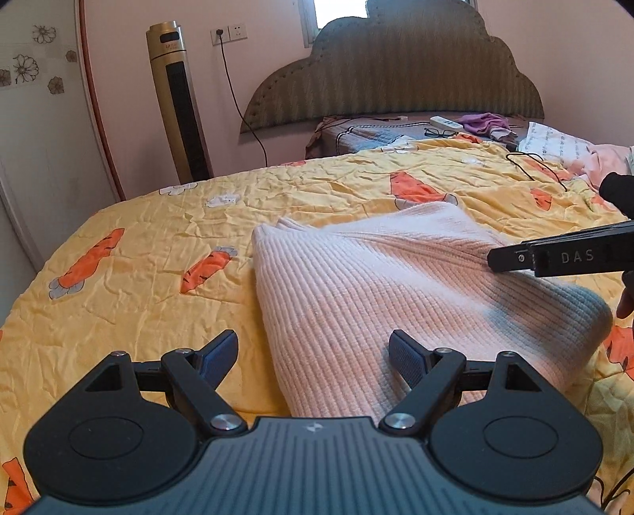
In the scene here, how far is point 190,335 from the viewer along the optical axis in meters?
0.26

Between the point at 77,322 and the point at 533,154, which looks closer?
the point at 77,322

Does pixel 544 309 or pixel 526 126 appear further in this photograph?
pixel 526 126

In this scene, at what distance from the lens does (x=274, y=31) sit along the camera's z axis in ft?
3.56

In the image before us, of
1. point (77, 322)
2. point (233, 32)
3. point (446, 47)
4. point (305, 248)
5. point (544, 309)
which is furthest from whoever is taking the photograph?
point (446, 47)

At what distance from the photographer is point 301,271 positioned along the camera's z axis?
0.21 meters

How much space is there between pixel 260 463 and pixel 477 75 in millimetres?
1998

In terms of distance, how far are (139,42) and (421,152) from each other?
1389 millimetres

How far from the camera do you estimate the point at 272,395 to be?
0.20m

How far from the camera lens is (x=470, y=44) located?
120.1 centimetres

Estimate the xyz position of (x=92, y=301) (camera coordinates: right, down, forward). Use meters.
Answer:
(-0.302, 0.053, 0.322)

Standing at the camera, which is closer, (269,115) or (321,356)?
(321,356)

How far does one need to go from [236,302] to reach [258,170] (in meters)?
0.48

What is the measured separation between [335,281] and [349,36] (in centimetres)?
146.6

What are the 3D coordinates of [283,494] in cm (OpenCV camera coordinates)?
(-0.5, 4.0, 4.0)

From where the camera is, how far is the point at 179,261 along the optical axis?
380 millimetres

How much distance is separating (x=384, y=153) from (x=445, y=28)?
123.9cm

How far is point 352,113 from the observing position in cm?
136.0

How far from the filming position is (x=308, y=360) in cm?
14.9

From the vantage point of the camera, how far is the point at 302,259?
0.22 meters

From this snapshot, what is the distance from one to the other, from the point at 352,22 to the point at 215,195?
1212 millimetres

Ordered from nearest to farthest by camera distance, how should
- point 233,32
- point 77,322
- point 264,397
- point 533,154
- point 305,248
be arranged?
point 264,397 < point 305,248 < point 77,322 < point 533,154 < point 233,32

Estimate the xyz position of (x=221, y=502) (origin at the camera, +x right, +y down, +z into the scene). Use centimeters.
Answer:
(-1.6, 4.1, 3.7)
